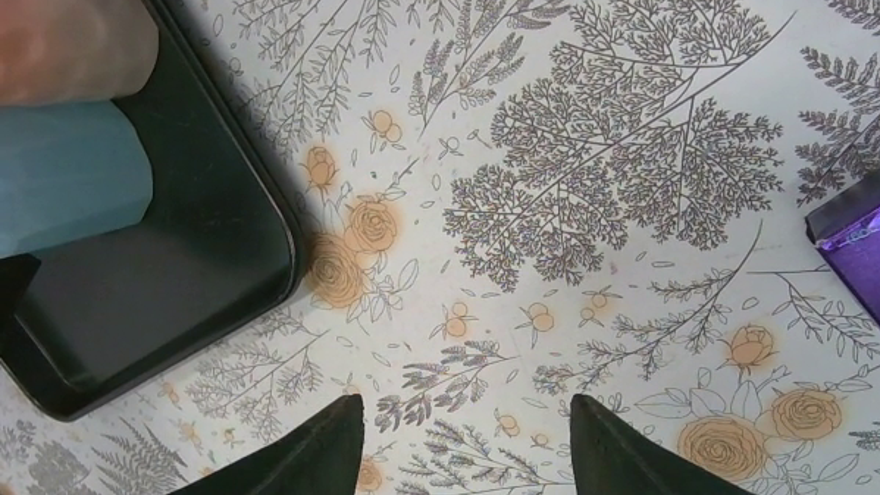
Q: The purple barcoded box at (876, 232) sideways from the fingers: how far? Roughly is fine.
A: 13 centimetres to the right
Q: From the jaws, how far left or right is the tray at (128, 301)? Roughly is fine.
A: 24 centimetres to the left
Q: Range to the purple barcoded box at (876, 232)? Roughly is fine.
A: 18 centimetres
Q: how far in front of the tool tip is the tray at (128, 301), along the approach
Roughly is fine.
A: 19 centimetres
